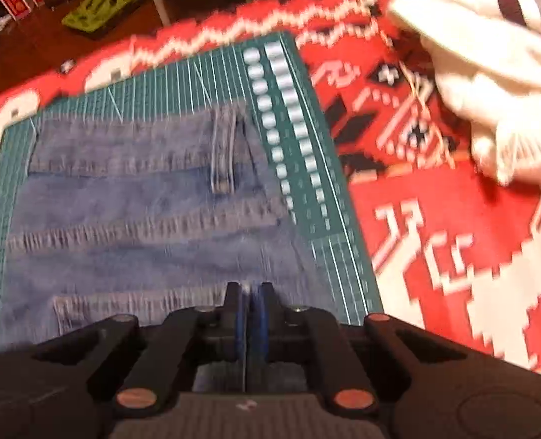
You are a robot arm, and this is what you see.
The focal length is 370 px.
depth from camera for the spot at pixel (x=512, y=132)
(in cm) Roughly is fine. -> 17 centimeters or so.
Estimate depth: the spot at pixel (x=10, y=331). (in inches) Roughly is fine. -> 8 inches from the camera.
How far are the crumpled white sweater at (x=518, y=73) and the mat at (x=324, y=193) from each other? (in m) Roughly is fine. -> The distance is about 0.14 meters.
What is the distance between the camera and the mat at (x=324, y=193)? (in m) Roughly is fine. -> 0.22 meters.
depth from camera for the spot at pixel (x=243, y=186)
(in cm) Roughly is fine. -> That's 20 centimeters.
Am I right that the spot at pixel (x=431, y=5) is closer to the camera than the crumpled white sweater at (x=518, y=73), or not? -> nope
